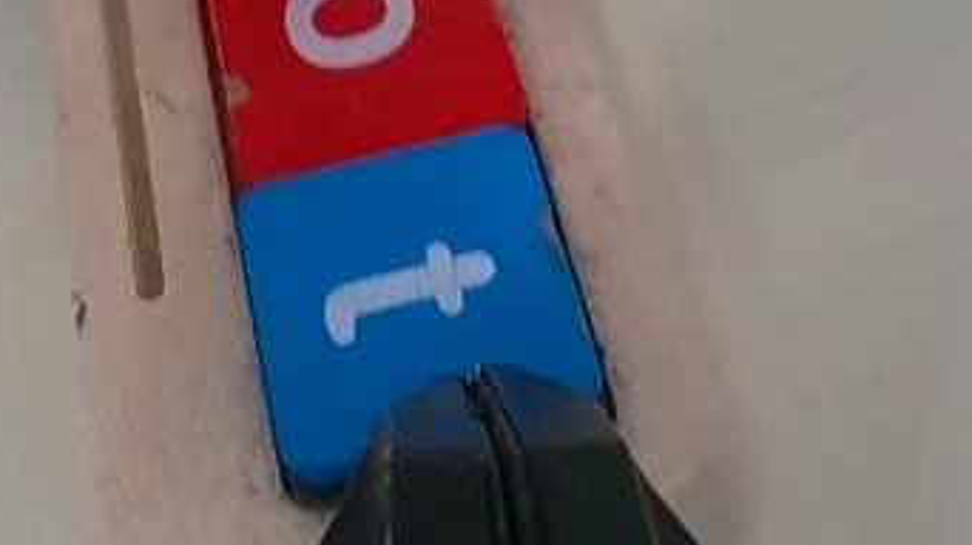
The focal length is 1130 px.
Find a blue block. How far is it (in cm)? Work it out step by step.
Location: (407, 268)
Edge pixels: (258, 350), (565, 254)
Span in the image = √((565 - 258)² + (350 - 254)²) = 322 px
True span ≈ 3.0 cm
Depth = focal length · true span / span in the image = 1130 · 3.0 / 322 = 10.5 cm
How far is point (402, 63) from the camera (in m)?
0.115
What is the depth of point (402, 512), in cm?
6.8
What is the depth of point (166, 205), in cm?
11.7
